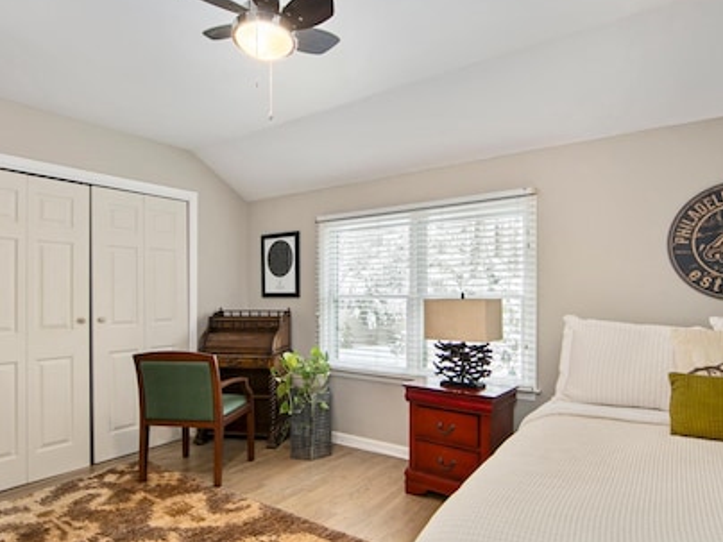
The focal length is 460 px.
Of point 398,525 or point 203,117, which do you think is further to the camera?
point 203,117

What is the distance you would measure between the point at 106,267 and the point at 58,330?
554 mm

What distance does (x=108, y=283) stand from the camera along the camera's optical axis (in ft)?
11.4

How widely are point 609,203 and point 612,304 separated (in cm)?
61

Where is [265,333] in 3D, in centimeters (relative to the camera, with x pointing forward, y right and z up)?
(393, -82, -55)

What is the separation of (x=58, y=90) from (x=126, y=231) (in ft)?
3.47

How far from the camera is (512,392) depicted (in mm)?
2752

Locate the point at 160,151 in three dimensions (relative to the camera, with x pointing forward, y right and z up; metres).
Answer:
(3.86, -1.65, 0.97)

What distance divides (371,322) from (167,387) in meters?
1.58

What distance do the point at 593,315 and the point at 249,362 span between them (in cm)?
256

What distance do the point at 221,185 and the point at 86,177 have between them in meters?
1.16

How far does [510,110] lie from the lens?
279 centimetres

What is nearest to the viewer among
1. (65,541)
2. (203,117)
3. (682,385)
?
(682,385)

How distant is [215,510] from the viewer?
253 cm

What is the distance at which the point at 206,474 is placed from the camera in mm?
3074

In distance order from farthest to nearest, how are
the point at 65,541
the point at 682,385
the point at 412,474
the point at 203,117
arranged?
the point at 203,117 → the point at 412,474 → the point at 65,541 → the point at 682,385

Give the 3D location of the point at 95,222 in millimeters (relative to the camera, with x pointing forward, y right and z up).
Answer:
(3428, -1954, 343)

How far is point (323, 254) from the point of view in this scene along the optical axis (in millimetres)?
3956

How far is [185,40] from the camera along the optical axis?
2381mm

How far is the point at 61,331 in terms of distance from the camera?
10.5 ft

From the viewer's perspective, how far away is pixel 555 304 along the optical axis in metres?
2.84

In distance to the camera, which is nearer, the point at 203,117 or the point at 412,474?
the point at 412,474
